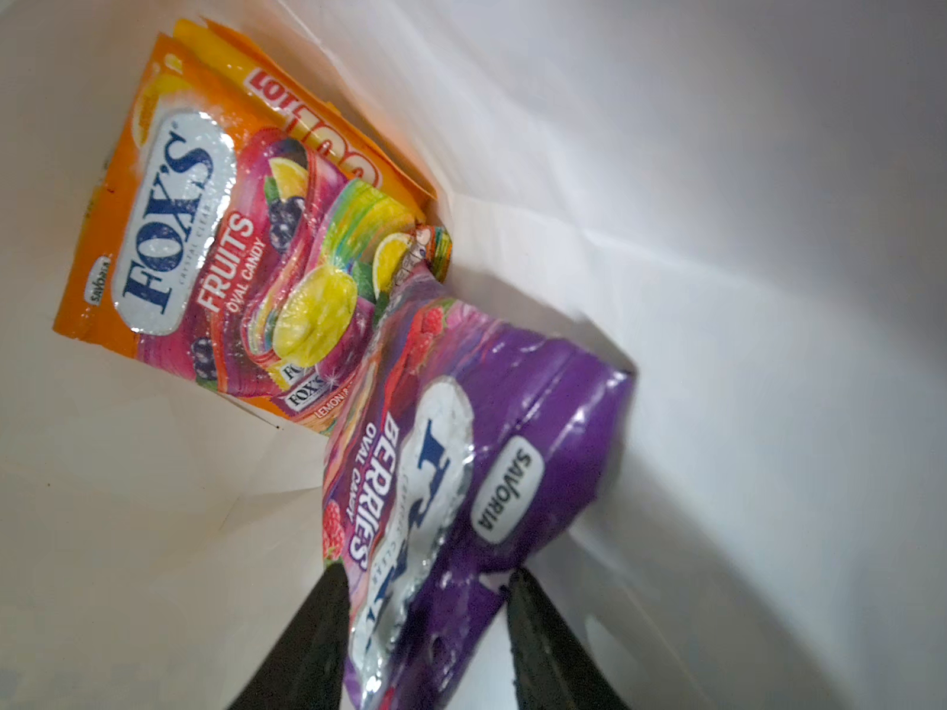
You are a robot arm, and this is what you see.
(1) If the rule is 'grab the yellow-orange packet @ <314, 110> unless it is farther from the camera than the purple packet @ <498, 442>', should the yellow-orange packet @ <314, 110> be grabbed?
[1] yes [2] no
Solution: 2
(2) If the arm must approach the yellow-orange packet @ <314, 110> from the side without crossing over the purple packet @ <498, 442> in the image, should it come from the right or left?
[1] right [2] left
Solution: 2
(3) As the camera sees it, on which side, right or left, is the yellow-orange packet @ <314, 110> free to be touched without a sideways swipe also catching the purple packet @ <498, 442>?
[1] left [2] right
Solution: 1
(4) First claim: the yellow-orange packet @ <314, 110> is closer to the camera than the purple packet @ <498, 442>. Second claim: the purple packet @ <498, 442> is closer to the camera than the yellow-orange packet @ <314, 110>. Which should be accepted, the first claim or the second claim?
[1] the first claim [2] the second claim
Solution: 2
